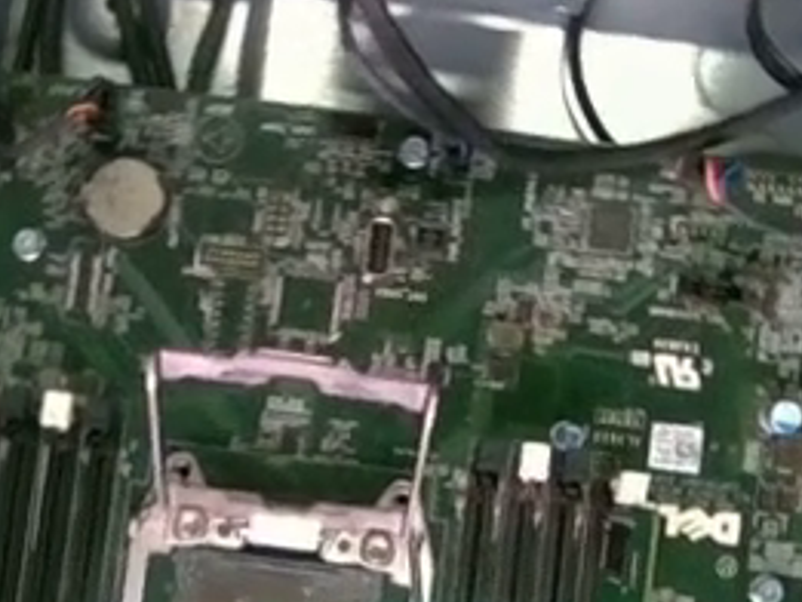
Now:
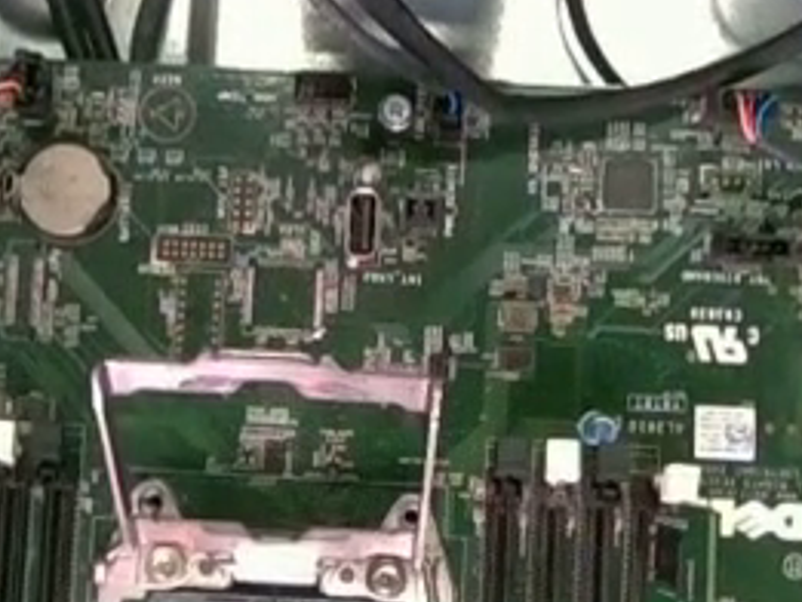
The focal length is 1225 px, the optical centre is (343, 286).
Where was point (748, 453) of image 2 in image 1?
[694, 466]
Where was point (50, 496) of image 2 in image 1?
[95, 459]
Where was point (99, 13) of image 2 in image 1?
[161, 44]
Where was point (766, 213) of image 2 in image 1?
[726, 262]
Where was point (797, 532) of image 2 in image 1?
[731, 537]
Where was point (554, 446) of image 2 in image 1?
[528, 448]
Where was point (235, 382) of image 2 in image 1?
[265, 376]
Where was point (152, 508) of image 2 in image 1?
[180, 476]
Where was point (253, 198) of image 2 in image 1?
[286, 216]
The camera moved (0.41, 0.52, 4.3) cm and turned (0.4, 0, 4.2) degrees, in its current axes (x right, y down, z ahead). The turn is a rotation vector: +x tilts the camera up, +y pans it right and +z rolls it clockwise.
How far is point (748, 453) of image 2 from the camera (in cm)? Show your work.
In image 1: (694, 466)
Lens distortion: small
Corrected for the turn = (694, 466) rotated by (-0.4, 0, -4.2) degrees = (707, 449)
Parallax in x = 707 − 748 = -41 px
Pixels from centre = 707 − 343 = 364 px
Depth = (focal length × move right − pixels from centre × move ahead) / parallax = (1225 × 0.41 − 364 × 4.3) / (-41) = (502.25 − 1565.2) / (-41) = -1062.95 / (-41) = 25.9 cm
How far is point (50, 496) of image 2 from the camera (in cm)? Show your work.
In image 1: (95, 459)
Lens distortion: small
Corrected for the turn = (95, 459) rotated by (-0.4, 0, -4.2) degrees = (108, 485)
Parallax in x = 108 − 50 = 58 px
Pixels from centre = 108 − 343 = -235 px
Depth = (focal length × move right − pixels from centre × move ahead) / parallax = (1225 × 0.41 − (-235) × 4.3) / 58 = (502.25 − (-1010.5)) / 58 = 1512.75 / 58 = 26.1 cm
